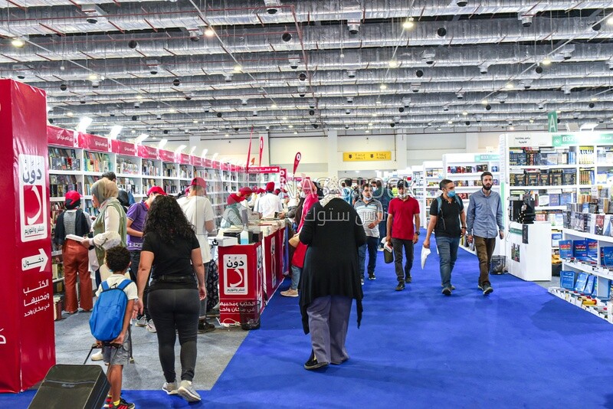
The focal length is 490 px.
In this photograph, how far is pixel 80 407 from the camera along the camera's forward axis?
8.43 feet

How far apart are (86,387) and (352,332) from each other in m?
3.18

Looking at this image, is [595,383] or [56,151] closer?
[595,383]

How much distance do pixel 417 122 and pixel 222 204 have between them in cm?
1198

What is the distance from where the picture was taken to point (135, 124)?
24.6m

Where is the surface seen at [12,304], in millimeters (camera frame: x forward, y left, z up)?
(3826, 2276, -774)

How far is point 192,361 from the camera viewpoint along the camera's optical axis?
3592 mm

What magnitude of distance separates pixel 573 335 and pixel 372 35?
7.94 metres

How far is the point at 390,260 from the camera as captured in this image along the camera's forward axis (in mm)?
8023

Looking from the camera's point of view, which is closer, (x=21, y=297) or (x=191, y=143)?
(x=21, y=297)

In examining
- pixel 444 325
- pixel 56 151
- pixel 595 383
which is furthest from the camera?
pixel 56 151

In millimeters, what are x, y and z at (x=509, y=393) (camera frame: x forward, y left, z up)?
(3646, -1502, -1394)

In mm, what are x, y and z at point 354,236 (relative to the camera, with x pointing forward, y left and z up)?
(4219, -409, -272)

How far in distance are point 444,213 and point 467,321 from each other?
69.4 inches

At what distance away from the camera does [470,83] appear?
16.5 meters

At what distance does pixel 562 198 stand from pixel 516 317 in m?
5.02

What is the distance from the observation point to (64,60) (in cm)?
1398

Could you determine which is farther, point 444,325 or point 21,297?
point 444,325

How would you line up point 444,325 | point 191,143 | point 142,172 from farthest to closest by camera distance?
point 191,143, point 142,172, point 444,325

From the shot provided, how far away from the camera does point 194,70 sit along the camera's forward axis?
44.7 feet

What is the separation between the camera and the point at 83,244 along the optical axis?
6250 millimetres

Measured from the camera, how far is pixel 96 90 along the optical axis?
16141 mm

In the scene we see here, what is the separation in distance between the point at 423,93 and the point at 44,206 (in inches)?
689
